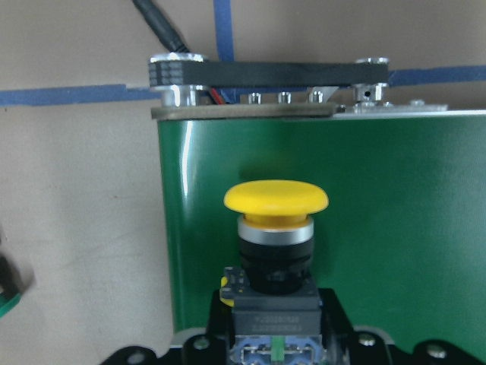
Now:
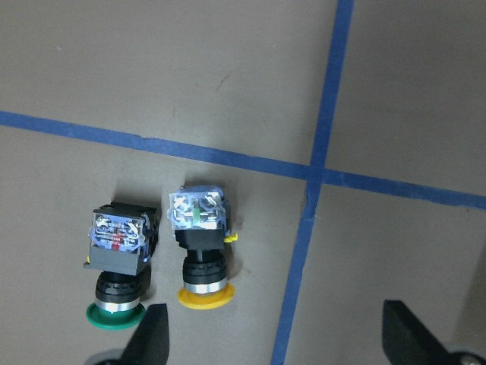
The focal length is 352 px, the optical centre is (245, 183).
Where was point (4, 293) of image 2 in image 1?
out of view
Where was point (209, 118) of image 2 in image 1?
out of view
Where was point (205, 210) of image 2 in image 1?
out of view
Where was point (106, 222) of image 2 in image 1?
out of view
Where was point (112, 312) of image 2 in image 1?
out of view
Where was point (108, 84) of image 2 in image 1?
out of view
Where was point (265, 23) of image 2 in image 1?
out of view
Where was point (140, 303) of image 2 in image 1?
out of view
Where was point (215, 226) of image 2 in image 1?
out of view
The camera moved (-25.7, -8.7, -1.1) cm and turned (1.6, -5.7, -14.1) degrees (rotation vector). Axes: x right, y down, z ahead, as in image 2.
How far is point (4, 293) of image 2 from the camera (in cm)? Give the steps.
Same point in image 1: out of view, so can't triangulate
Depth ≈ 27.0 cm
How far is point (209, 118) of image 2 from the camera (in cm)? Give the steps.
Same point in image 1: out of view, so can't triangulate
Depth ≈ 23.6 cm
